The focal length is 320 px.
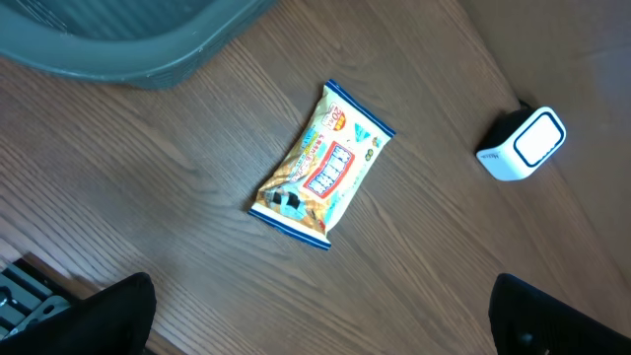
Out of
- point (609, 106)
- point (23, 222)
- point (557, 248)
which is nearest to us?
point (23, 222)

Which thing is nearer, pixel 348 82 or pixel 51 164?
pixel 51 164

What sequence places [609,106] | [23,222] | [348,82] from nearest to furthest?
1. [23,222]
2. [348,82]
3. [609,106]

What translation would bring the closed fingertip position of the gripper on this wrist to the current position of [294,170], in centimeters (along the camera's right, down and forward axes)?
(-3.1, -4.6, 34.6)

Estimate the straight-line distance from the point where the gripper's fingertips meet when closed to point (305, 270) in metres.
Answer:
0.403

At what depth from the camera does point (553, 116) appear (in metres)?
0.549

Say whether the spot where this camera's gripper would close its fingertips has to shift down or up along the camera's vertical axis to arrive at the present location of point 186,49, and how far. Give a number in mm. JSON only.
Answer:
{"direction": "up", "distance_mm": 156}

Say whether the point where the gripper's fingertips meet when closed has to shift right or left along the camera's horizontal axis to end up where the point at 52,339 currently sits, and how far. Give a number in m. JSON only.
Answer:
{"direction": "left", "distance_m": 0.049}

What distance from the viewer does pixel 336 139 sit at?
0.454m

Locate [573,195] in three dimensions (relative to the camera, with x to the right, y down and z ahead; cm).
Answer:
(58.2, 3.9, 71.9)

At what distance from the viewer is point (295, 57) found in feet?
1.532

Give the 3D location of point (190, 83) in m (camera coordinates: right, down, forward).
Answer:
(-0.165, -0.124, 0.416)

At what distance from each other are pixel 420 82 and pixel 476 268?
370mm

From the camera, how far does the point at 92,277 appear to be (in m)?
0.384

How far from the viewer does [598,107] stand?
1.803ft

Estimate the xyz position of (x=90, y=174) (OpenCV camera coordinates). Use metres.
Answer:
(-0.271, -0.006, 0.379)

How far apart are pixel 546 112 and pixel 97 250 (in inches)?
27.92

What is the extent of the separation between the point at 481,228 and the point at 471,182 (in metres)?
0.093

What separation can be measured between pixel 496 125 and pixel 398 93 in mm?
227

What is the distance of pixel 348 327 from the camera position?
515 mm

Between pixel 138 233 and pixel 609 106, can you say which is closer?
pixel 138 233

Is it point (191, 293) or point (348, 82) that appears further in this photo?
point (348, 82)

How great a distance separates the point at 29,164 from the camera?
35.7cm

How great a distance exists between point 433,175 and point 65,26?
56.2 cm

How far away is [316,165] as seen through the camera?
0.442m

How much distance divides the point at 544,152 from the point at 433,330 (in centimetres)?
37.8

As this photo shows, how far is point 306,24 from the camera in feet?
1.548
